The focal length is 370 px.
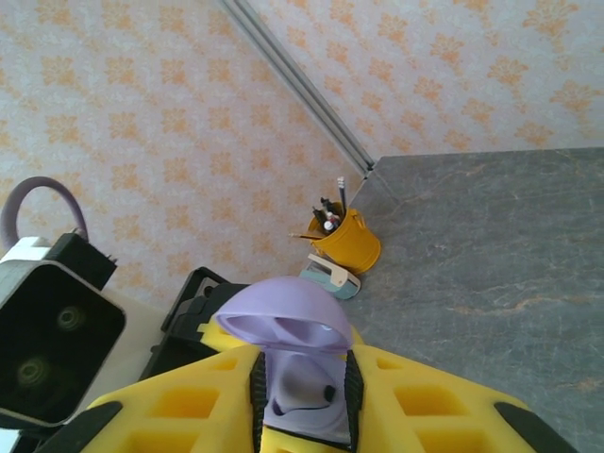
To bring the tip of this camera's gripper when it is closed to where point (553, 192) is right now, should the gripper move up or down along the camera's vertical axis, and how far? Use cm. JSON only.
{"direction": "up", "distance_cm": 8.2}

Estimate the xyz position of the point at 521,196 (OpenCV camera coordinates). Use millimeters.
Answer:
(340, -42, 578)

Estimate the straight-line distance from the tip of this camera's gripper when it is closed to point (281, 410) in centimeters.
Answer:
1.7

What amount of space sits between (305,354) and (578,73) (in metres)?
0.567

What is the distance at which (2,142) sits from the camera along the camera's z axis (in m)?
0.580

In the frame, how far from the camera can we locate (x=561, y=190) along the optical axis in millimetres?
540

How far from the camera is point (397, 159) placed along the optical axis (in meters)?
0.865

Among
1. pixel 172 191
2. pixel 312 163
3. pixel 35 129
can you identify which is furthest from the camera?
pixel 312 163

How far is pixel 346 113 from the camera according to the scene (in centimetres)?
86.1

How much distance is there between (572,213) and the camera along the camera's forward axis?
506 millimetres

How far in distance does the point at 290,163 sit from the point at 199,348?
744 mm

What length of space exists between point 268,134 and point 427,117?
34.2cm

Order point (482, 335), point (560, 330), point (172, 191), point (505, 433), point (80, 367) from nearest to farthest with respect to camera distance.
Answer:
point (505, 433) → point (80, 367) → point (560, 330) → point (482, 335) → point (172, 191)

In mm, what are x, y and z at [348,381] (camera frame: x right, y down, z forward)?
(11, 39, 91)

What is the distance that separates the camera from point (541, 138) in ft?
1.941

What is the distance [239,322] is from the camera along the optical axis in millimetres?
114

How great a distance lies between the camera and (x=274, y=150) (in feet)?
2.764

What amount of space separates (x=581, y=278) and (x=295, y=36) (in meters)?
0.646

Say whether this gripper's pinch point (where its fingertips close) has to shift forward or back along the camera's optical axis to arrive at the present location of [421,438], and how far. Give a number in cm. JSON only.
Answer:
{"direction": "back", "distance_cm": 3.7}

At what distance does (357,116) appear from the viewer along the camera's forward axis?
845 millimetres

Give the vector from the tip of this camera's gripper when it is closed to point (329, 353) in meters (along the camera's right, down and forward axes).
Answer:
(0.006, 0.000, 0.008)

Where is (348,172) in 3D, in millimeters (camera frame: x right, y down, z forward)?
(112, -134, 966)

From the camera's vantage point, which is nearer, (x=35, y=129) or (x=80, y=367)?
(x=80, y=367)

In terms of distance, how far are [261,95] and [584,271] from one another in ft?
2.175

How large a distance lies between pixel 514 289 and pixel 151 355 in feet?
1.595

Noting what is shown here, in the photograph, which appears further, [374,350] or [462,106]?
[462,106]
